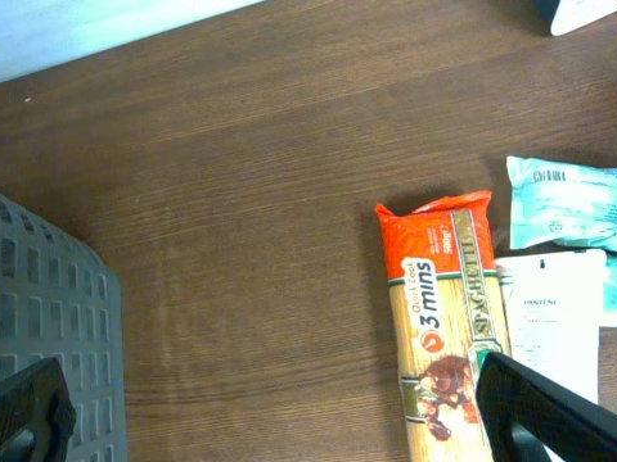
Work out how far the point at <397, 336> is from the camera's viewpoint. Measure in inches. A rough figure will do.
It's about 13 inches away.
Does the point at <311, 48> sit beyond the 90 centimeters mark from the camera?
no
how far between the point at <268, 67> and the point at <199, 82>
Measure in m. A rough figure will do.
It's about 0.08 meters.
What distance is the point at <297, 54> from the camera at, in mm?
Looks like 449 millimeters.
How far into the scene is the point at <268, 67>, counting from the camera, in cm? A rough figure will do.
Approximately 45 centimeters.
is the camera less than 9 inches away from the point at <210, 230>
no
